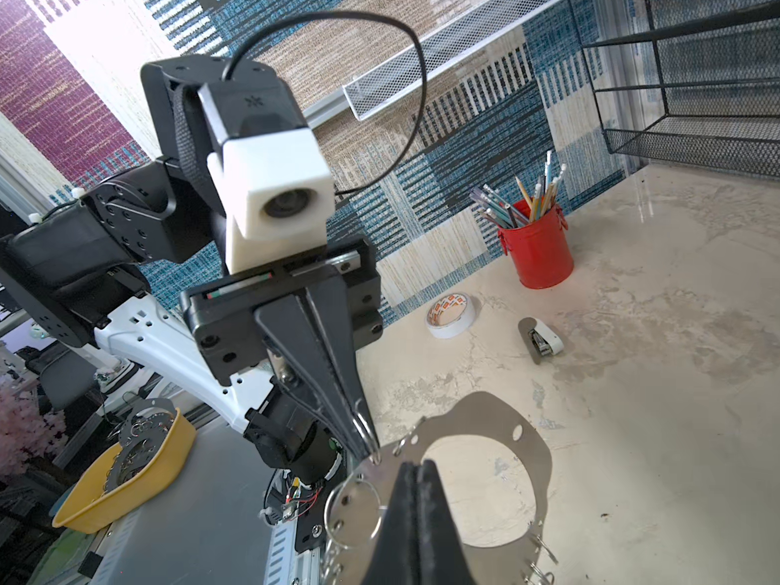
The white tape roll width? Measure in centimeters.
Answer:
The width of the white tape roll is 8.4 cm.
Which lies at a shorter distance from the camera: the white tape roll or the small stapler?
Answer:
Between the white tape roll and the small stapler, the one closer to the camera is the small stapler.
